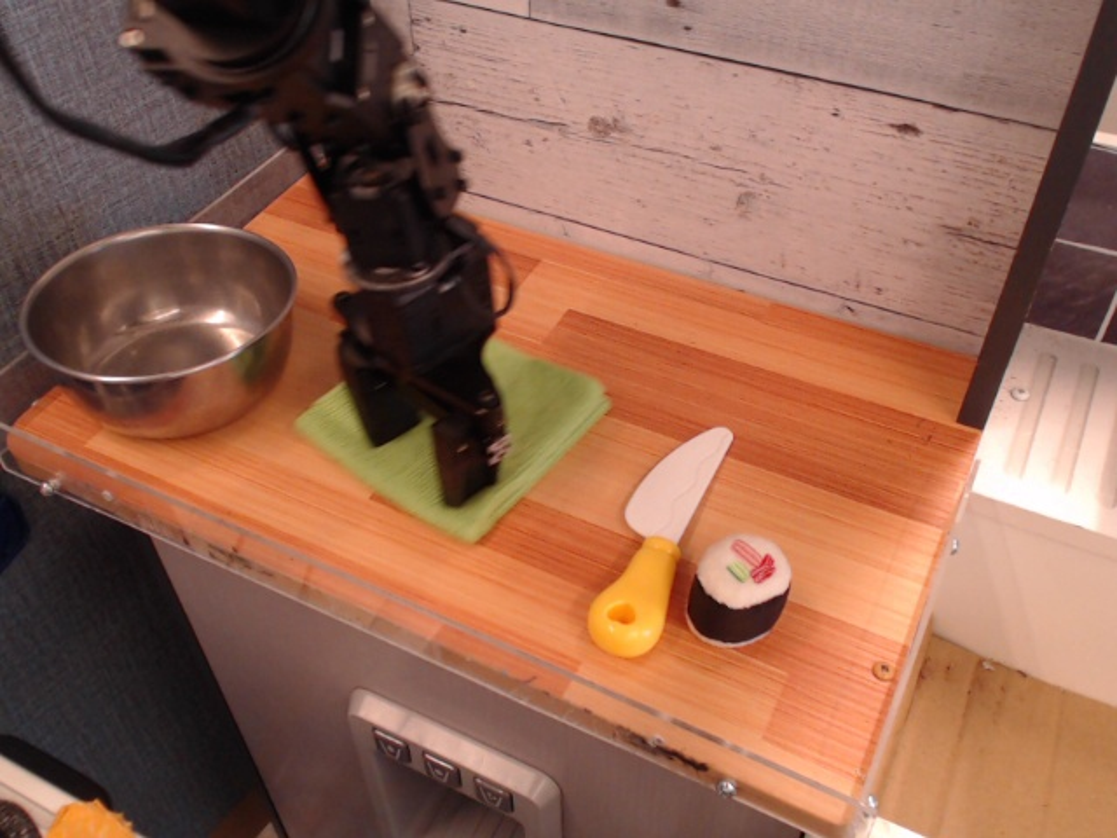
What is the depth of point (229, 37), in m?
0.261
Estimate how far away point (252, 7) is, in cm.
23.9
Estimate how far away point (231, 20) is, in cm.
25.0
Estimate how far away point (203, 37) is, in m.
0.264
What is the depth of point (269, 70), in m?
0.264
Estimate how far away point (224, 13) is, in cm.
24.6
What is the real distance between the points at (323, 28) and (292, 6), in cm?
0.9
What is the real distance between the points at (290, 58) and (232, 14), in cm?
1.9
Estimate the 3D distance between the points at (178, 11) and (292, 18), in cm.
2.6
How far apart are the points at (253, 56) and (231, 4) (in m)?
0.022
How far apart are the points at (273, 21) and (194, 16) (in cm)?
2.1
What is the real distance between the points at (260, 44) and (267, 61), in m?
0.005
